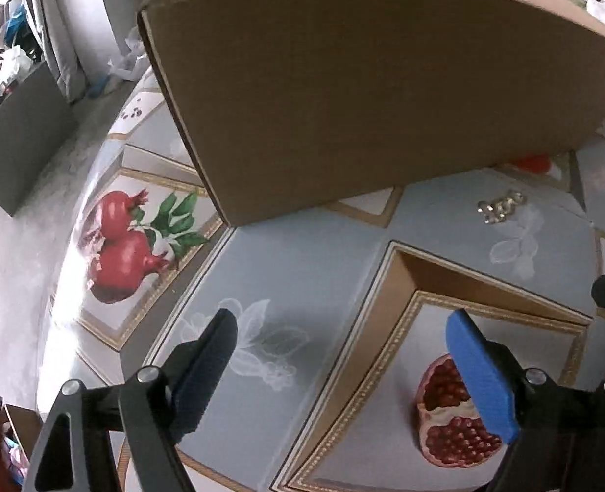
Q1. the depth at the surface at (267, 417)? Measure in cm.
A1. Approximately 11 cm.

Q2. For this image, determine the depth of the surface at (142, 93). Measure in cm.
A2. Roughly 24 cm.

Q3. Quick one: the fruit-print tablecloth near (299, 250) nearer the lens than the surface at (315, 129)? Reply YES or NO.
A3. NO

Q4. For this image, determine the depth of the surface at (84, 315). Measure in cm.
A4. Roughly 14 cm.

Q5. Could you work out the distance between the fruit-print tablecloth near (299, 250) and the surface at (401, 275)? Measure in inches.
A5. Just about 2 in.

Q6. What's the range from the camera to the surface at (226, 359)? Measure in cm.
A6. 10 cm.

